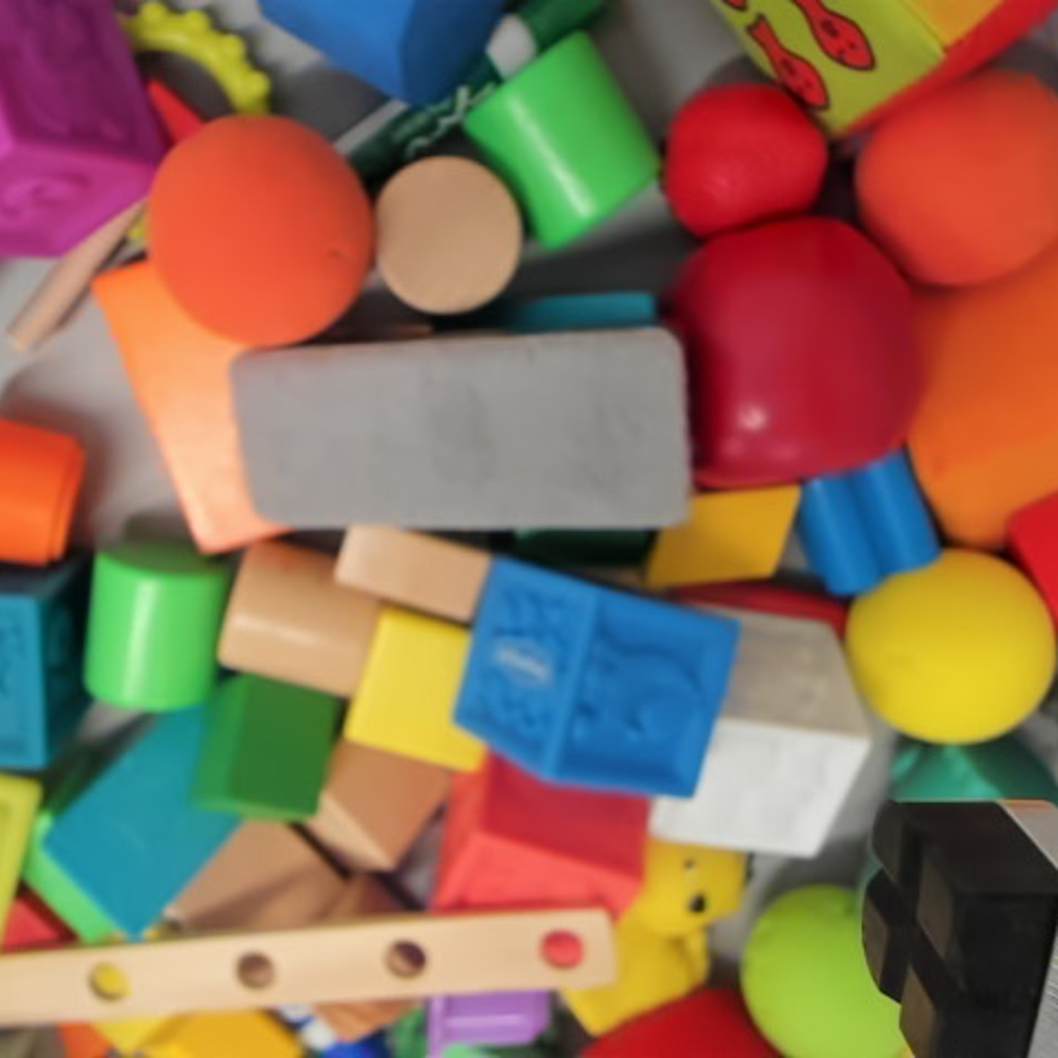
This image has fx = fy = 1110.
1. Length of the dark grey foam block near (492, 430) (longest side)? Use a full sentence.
The overall length of the dark grey foam block near (492, 430) works out to 12.5 cm.
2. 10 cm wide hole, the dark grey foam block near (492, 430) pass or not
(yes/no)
yes
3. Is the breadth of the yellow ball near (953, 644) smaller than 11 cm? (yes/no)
yes
